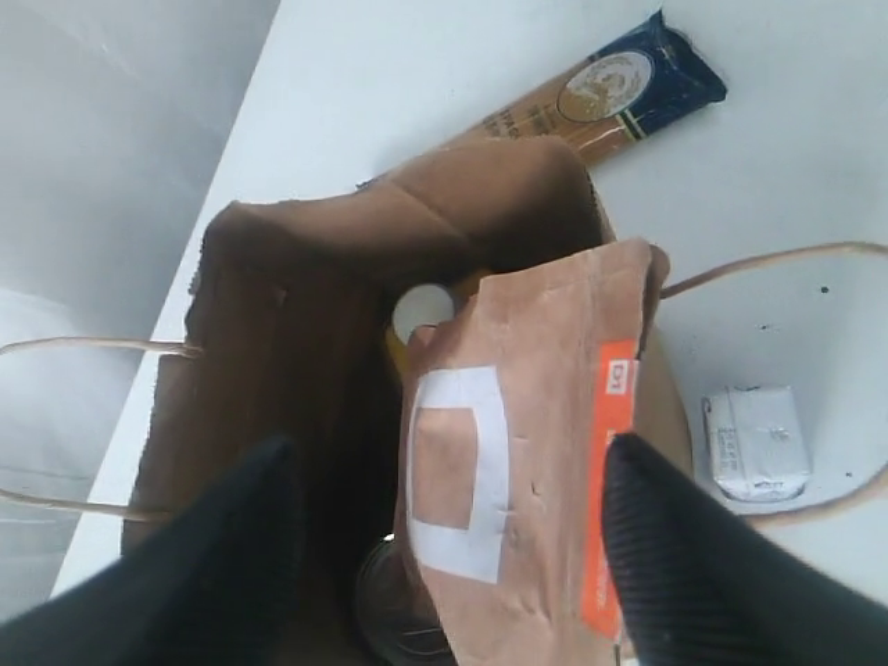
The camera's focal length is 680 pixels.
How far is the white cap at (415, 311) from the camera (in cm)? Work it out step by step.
Actual size ≈ 3.6 cm
Edge pixels: (392, 325), (450, 293)
Size in pixels = √((450 - 392)² + (325 - 293)²) = 66 px
Depth = focal length × actual size / size in pixels = 680 × 3.6 / 66 = 37.1 cm
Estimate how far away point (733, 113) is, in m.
0.51
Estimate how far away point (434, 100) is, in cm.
63.4
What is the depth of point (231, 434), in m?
0.33
